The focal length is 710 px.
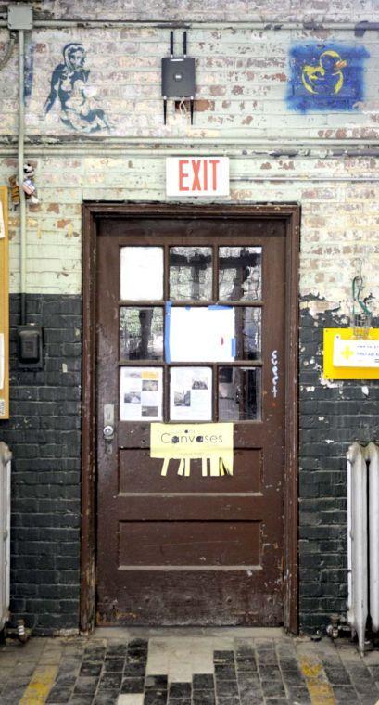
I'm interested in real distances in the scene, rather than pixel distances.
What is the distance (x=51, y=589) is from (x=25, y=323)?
5.39 feet

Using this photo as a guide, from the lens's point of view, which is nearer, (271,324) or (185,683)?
(185,683)

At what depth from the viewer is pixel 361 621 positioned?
4.00m

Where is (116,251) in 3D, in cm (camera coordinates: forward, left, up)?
(443, 46, 63)

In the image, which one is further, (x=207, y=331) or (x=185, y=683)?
(x=207, y=331)

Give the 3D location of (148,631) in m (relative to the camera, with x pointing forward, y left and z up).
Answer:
(4.40, 0.25, -1.73)

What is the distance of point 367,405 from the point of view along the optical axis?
4.35 metres

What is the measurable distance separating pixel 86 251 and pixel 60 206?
316mm

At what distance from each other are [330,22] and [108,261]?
6.48ft

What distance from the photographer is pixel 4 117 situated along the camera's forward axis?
4281mm

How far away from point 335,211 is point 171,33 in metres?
1.46

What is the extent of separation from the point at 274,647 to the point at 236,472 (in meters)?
1.05

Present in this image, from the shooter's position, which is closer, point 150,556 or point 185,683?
point 185,683

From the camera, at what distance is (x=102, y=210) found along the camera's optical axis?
14.1ft

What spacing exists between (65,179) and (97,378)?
1232 mm

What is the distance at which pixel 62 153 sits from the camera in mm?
4289

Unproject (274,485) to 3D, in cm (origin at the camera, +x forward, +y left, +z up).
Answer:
(445, -54, -84)

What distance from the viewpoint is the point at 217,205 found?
4.30 m

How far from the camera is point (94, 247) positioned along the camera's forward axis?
14.3 ft

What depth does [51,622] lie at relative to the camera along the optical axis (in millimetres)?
4352

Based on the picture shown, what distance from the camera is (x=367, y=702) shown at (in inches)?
141
